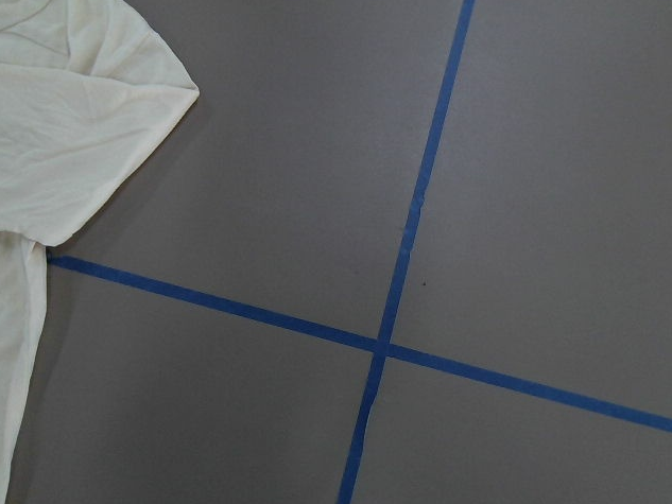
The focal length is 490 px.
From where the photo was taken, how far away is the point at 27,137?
0.399 meters

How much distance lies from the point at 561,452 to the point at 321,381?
187 mm

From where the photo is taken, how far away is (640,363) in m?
0.384

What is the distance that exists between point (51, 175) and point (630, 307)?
47.5 cm

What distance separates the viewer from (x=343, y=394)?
0.368 meters

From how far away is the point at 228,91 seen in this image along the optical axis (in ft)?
1.365

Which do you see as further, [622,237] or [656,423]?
[622,237]

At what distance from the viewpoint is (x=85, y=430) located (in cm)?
35.3

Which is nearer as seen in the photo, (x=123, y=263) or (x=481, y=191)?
(x=123, y=263)

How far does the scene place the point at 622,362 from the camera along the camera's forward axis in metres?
0.384

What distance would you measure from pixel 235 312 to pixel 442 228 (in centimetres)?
17.8

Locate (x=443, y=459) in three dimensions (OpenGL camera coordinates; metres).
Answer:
(0.079, -0.153, -0.362)

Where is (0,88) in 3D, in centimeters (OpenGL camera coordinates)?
(-27.9, 13.6, -40.6)

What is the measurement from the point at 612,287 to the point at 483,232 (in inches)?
4.39

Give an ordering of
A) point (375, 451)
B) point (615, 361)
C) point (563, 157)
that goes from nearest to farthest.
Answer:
point (375, 451) < point (615, 361) < point (563, 157)

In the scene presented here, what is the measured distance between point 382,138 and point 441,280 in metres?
0.129

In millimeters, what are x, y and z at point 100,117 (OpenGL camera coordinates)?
(-194, 111, -404)

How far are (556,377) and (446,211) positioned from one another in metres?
0.154

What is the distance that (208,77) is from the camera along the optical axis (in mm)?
418

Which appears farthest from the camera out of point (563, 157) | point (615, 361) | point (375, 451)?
point (563, 157)

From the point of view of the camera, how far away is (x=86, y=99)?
40.6 centimetres

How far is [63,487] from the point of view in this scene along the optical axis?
0.344 metres
